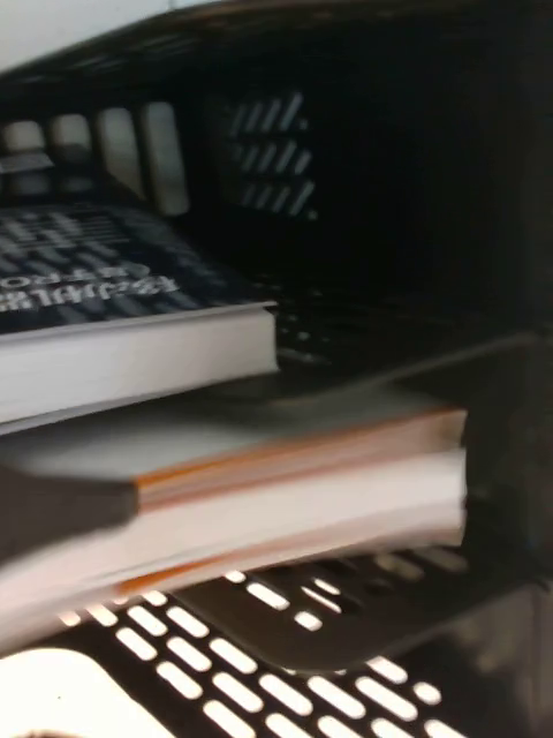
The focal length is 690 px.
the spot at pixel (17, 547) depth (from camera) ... 7.7 cm
